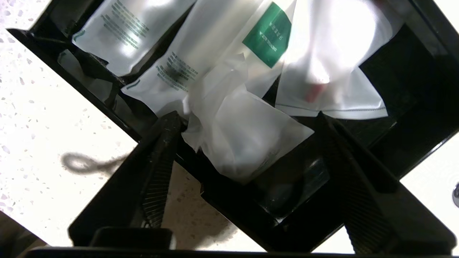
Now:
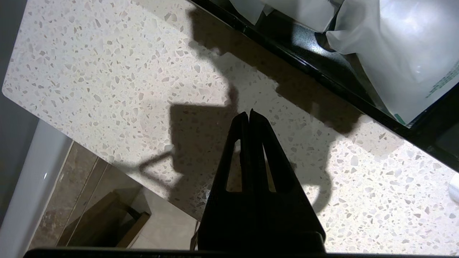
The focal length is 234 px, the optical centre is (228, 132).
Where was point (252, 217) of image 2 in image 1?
on the gripper
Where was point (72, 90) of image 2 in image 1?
out of view
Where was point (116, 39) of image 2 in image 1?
[39, 100]
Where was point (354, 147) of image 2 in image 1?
hidden
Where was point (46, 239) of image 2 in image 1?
out of view
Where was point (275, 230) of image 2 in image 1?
on the gripper
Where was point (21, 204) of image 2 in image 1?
out of view
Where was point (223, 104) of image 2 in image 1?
hidden
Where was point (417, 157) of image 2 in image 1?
hidden
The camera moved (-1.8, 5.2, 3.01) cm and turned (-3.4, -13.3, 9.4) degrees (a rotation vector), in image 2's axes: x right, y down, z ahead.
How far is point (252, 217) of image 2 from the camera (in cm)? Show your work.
In image 1: it moves with the camera, so can't triangulate
Depth ≈ 7.6 cm
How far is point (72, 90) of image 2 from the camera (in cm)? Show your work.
In image 1: out of view, so can't triangulate
Depth ≈ 18.3 cm
